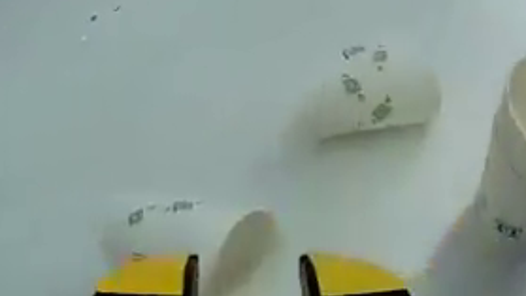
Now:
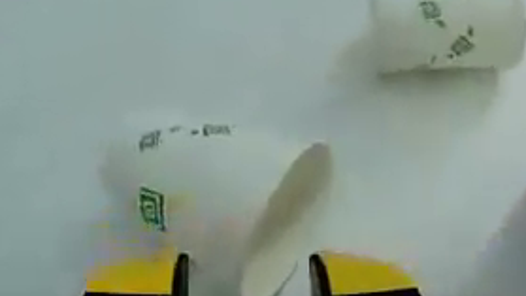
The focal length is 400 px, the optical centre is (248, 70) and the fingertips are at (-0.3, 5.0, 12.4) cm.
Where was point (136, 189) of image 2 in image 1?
[129, 254]
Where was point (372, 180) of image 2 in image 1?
[314, 235]
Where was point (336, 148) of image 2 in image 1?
[279, 212]
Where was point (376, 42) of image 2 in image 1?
[311, 114]
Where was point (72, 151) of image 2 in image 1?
[70, 227]
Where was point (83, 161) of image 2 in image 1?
[80, 234]
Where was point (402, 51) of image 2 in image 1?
[332, 122]
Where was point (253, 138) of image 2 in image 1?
[211, 210]
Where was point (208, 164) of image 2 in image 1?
[178, 234]
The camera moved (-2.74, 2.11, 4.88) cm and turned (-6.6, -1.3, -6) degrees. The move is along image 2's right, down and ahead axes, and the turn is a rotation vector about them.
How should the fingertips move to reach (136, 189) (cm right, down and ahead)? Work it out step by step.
In image 1: (129, 254)
Lens distortion: too large to triangulate
Estimated depth ≈ 15.0 cm
Right of the camera ≈ -4.4 cm
Down from the camera ≈ 4.8 cm
Offset = (right, down, depth) − fingertips = (-4.4, 4.8, 15.0) − (-0.3, 5.0, 12.4) = (-4.1, -0.2, 2.6) cm
Would closing now pinch that exact spot? no
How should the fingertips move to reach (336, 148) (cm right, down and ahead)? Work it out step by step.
In image 1: (279, 212)
Lens distortion: small
Without the rotation = (279, 212) rotated by (6.6, 1.3, 6) degrees = (275, 165)
Shift in x = 275 − 336 = -61 px
Pixels from centre = 275 − 248 = 27 px
Depth = (focal length × move right − pixels from centre × move ahead) / shift = (400 × (-2.74) − 27 × 4.88) / (-61) = (-1096 − 131.76) / (-61) = -1227.76 / (-61) = 20.1 cm
Right of the camera ≈ 4.6 cm
Down from the camera ≈ 4.1 cm
Offset = (right, down, depth) − fingertips = (4.6, 4.1, 20.1) − (-0.3, 5.0, 12.4) = (4.9, -0.9, 7.7) cm
Would closing now pinch that exact spot? no
